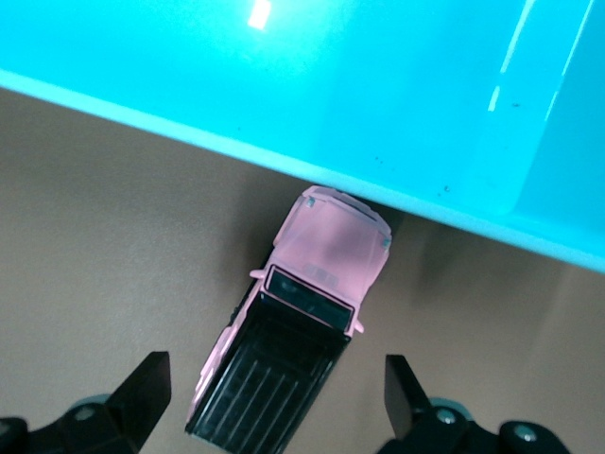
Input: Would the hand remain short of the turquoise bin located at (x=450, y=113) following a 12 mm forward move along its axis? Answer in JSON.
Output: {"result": true}
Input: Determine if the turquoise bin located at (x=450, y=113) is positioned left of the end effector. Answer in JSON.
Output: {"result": false}
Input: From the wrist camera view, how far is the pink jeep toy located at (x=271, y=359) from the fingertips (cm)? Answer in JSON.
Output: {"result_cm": 2.7}
